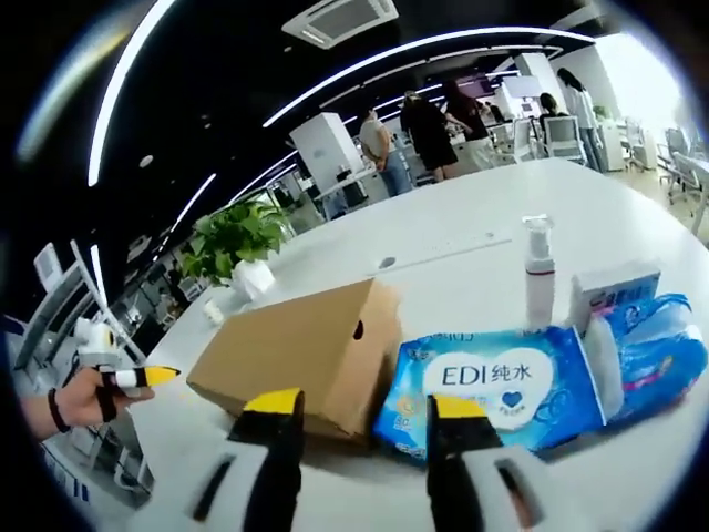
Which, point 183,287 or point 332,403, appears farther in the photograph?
point 183,287

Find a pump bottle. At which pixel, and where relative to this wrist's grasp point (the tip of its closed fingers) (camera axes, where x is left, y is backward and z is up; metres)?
(538,284), offset (-0.135, -0.030, 0.056)

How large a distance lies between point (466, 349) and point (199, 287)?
5.740m

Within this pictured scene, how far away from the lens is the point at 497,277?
0.288 meters

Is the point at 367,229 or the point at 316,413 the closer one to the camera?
the point at 316,413

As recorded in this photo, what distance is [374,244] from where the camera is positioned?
58.9 centimetres

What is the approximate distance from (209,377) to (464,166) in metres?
2.941

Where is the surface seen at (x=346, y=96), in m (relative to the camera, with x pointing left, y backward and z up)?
(0.439, -4.166, 4.443)

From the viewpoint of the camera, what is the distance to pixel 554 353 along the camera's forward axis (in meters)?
0.139

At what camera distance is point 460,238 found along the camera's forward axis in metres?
0.421

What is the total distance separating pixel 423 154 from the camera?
7.564ft

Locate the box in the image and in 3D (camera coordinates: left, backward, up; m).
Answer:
(300,348), at (0.058, -0.200, -0.057)

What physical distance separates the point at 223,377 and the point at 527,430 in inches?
11.69

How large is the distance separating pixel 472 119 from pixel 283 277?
253.3 cm

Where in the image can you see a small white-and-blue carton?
(612, 290)

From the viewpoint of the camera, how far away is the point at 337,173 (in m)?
4.989

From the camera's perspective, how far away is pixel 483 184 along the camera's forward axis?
630mm

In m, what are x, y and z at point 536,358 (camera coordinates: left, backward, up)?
(-0.139, -0.144, -0.059)

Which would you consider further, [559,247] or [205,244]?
[205,244]

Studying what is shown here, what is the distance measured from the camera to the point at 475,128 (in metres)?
1.903
